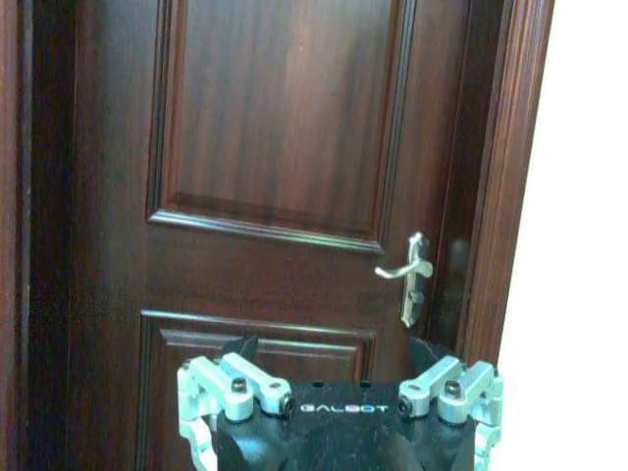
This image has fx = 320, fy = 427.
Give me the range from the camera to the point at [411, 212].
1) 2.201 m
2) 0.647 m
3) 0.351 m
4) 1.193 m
2
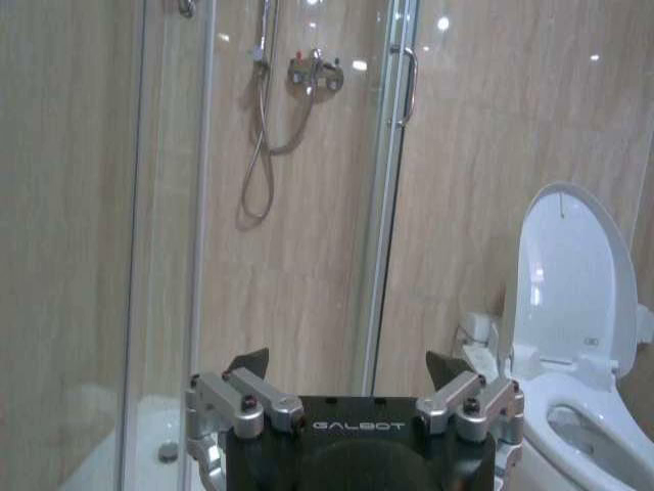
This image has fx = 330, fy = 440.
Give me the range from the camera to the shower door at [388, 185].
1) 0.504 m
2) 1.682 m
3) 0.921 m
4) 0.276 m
3
